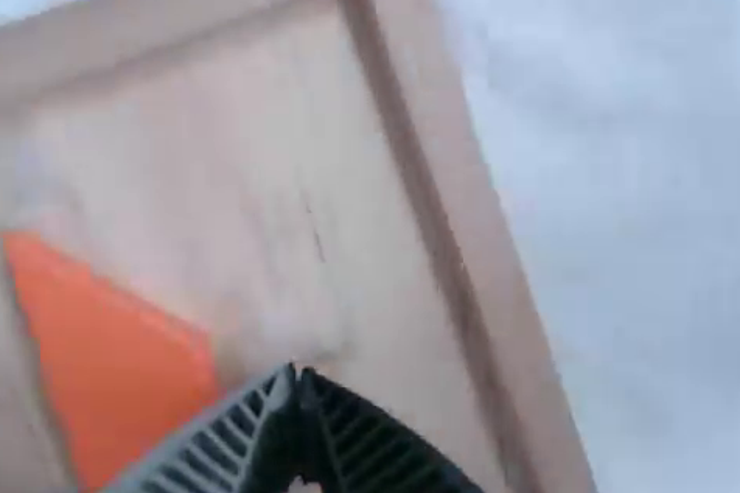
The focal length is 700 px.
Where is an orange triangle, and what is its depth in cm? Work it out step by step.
Position in the image: (98, 341)
Edge pixels: (39, 367), (176, 315)
Size in the image = √((176 - 39)² + (367 - 315)²) = 147 px
Actual size ≈ 2.4 cm
Depth = focal length × actual size / size in the image = 700 × 2.4 / 147 = 11.4 cm
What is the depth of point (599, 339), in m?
0.14
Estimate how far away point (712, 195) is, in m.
0.13
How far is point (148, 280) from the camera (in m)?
0.12
